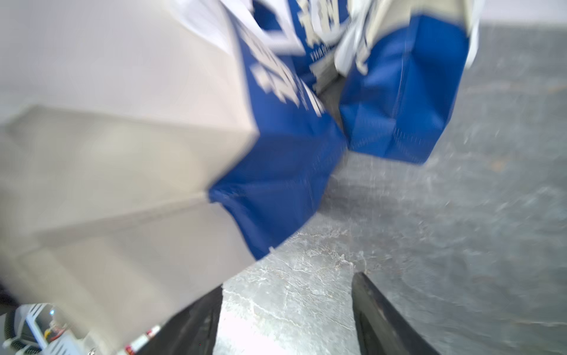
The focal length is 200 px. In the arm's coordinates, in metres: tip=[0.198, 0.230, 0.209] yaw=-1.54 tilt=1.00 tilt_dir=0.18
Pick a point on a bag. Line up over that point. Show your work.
Bag: pixel (398, 96)
Spot straight below the gripper: (320, 291)
Offset right in the image ≈ 0.121 m
Offset up in the image ≈ 0.194 m
Image right, in the arm's axes = (cos(yaw), sin(yaw)) = (cos(-1.54), sin(-1.54)) = (0.031, -1.000)
Image up, in the arm's axes = (-sin(yaw), cos(yaw)) = (1.000, 0.031)
Move = offset right × image right + offset up × image up = 0.121 × (0.031, -1.000) + 0.194 × (1.000, 0.031) = (0.198, -0.115) m
New position = tip + move = (0.198, 0.230) + (0.198, -0.115) = (0.396, 0.115) m
Length of the move = √(0.198² + (-0.115)²) = 0.229 m
Already lined up (within 0.02 m)? 0.229 ≥ 0.02, so no
